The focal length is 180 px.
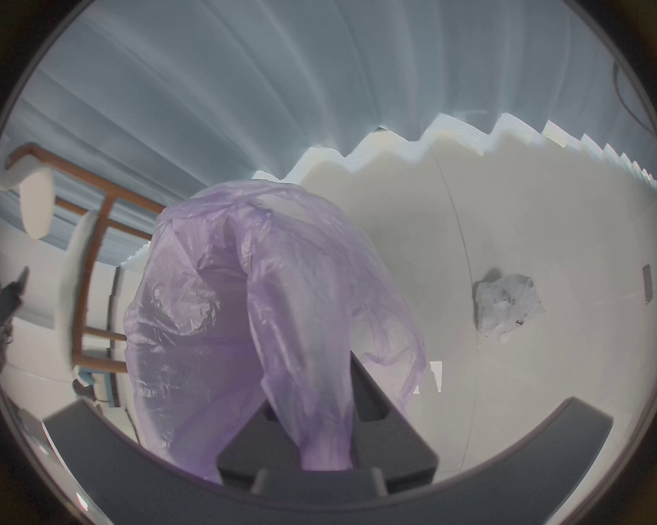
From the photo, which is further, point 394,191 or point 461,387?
point 394,191

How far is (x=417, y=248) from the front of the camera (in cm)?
31.3

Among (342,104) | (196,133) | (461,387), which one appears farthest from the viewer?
(196,133)

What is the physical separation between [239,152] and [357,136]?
0.36 m

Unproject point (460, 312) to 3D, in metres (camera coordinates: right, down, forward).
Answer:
(0.232, 0.087, 0.259)

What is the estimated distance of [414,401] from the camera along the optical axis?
0.25 m

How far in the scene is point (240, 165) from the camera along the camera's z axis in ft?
1.59

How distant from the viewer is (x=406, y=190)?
0.34 meters

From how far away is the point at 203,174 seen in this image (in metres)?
0.41

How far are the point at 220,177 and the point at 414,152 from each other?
1.775ft

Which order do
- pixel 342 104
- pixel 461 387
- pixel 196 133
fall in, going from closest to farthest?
1. pixel 461 387
2. pixel 342 104
3. pixel 196 133

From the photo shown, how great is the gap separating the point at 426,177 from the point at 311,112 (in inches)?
11.70

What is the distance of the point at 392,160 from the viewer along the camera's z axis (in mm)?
371

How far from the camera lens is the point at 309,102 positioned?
297 mm

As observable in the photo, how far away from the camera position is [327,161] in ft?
1.48

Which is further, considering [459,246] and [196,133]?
[196,133]

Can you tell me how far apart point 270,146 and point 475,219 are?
49.8 centimetres

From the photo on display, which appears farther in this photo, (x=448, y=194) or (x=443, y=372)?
(x=448, y=194)

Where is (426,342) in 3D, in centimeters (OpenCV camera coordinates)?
(17.6, 14.0, 27.4)

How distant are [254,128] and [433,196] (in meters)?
0.43

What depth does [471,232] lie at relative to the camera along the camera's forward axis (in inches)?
10.77

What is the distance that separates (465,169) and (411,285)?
11.15 inches

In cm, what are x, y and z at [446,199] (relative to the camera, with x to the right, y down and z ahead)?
(23.8, -12.8, 30.4)
